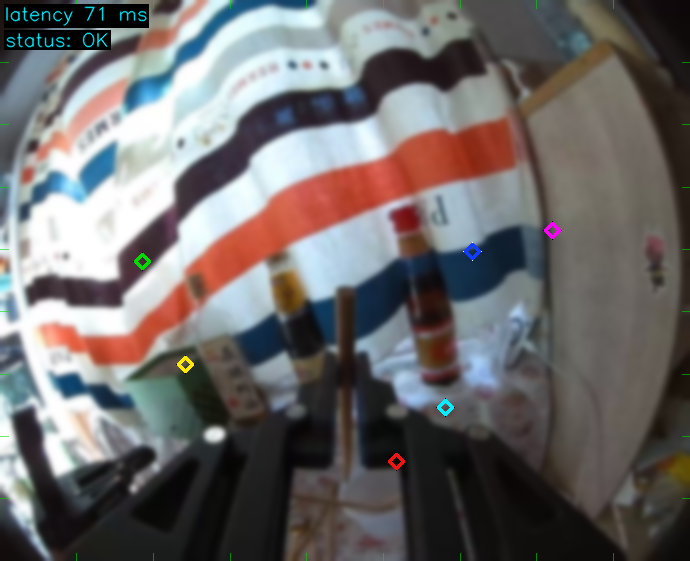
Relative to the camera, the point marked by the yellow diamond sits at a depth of 444 millimeters.
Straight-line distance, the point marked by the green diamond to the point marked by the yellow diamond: 216 millimeters.
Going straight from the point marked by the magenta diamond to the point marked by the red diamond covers 304 millimeters.
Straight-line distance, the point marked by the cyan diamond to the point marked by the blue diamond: 208 millimeters.
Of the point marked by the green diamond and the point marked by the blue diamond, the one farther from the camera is the point marked by the green diamond.
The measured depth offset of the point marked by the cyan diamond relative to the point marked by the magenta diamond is 87 millimeters.
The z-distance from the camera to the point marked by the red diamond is 64 millimeters.
